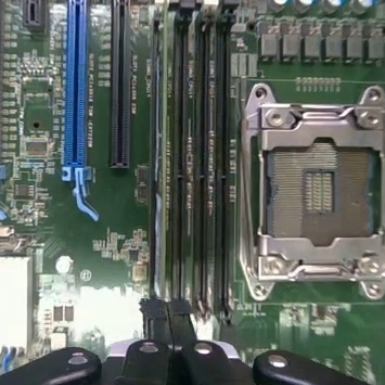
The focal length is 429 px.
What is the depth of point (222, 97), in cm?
20.3
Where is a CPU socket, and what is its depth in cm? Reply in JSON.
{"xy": [320, 190], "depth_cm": 20.2}
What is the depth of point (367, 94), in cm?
20.5
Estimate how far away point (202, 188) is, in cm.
20.2
